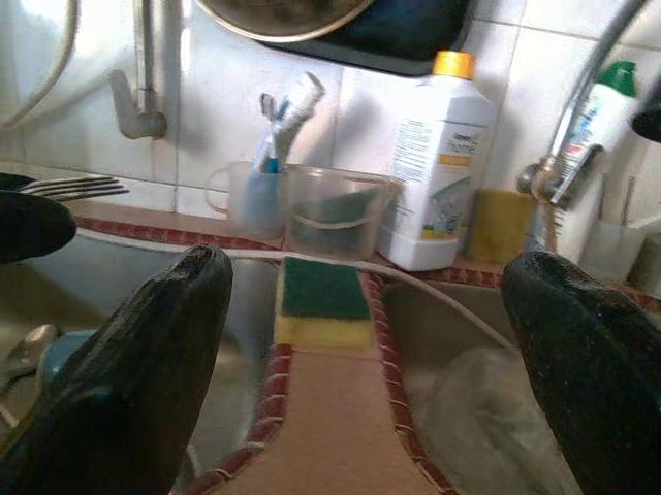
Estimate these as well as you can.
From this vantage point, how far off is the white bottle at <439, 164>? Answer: The image puts the white bottle at <439, 164> at a depth of 41.4 centimeters.
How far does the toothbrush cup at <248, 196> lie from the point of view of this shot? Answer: From the lens, the toothbrush cup at <248, 196> is about 46.2 centimeters away.
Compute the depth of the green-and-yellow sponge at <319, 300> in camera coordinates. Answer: From the look of it, the green-and-yellow sponge at <319, 300> is 31.0 centimeters from the camera.
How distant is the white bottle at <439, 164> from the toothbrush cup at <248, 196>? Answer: As the crow flies, the toothbrush cup at <248, 196> to the white bottle at <439, 164> is 20.6 centimeters.
